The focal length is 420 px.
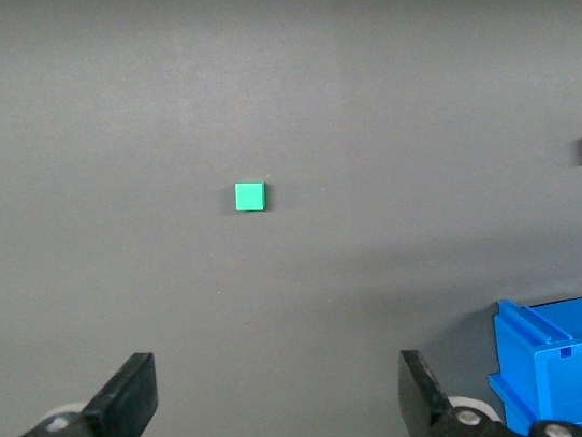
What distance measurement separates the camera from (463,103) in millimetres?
553

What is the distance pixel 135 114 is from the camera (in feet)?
1.87

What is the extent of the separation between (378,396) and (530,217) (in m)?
0.35

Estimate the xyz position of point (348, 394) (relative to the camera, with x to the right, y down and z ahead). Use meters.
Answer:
(0.088, 0.268, 0.625)

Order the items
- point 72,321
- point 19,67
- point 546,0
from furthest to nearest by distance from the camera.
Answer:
point 72,321
point 19,67
point 546,0

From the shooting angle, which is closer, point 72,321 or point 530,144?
point 530,144

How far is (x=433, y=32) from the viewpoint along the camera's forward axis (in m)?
0.54

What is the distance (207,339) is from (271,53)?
0.41m

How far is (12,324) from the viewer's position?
2.045 ft

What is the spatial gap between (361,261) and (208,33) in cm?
37.1

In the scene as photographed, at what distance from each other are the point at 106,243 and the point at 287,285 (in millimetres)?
264

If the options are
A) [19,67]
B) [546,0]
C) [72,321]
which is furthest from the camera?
[72,321]

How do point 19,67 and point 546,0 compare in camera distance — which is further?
point 19,67

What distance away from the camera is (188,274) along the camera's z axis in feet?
1.98

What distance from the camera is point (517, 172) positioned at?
56.5 cm

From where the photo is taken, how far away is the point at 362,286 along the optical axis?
0.60 metres

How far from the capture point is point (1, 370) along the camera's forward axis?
636 millimetres

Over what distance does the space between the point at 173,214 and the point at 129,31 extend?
0.810 ft

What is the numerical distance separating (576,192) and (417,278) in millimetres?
252

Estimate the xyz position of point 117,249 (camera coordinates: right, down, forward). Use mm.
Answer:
(-247, 45, 600)

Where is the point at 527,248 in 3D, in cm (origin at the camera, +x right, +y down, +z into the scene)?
(33.9, 4.3, 58.1)

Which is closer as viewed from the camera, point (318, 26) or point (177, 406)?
point (318, 26)

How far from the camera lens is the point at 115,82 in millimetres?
564
